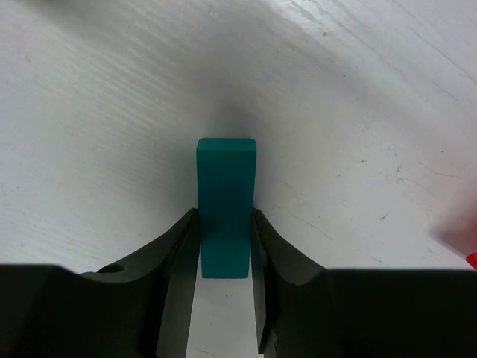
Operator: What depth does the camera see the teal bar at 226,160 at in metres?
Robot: around 0.120 metres
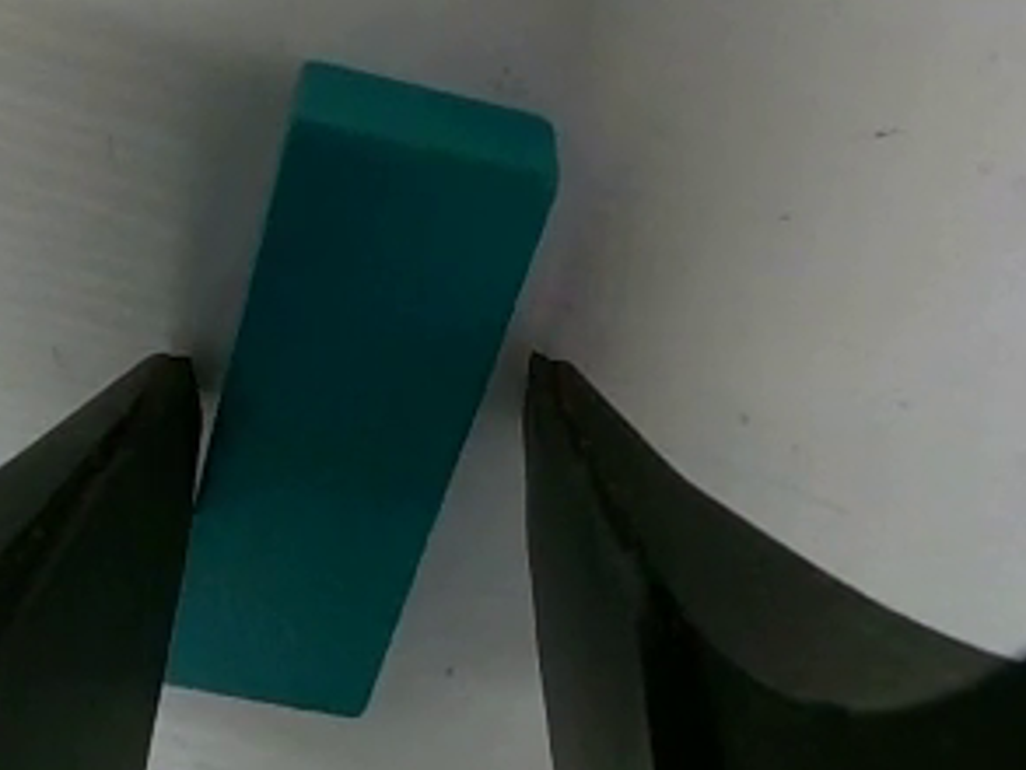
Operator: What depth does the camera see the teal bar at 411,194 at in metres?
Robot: around 0.127 metres
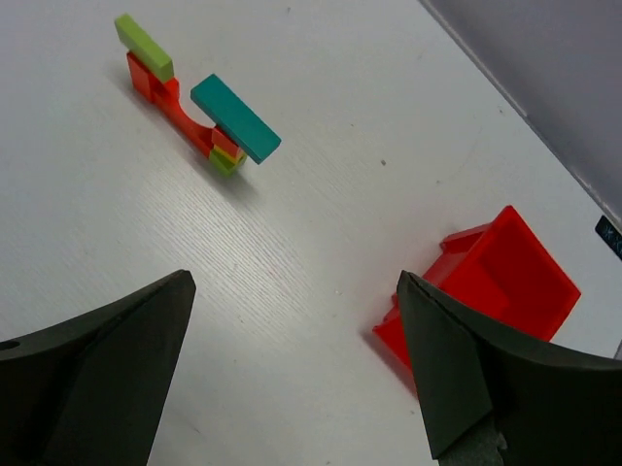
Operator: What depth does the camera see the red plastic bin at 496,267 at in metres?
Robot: around 0.424 metres
